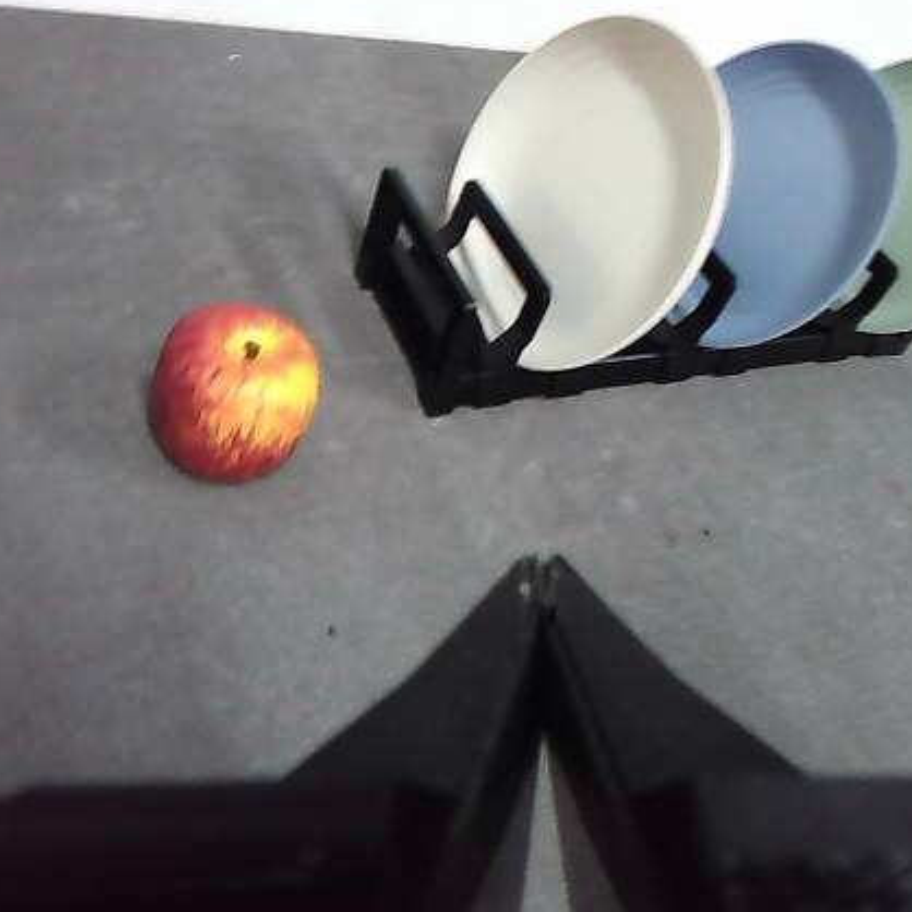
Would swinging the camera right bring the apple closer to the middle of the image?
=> no
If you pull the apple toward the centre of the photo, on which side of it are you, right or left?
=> right
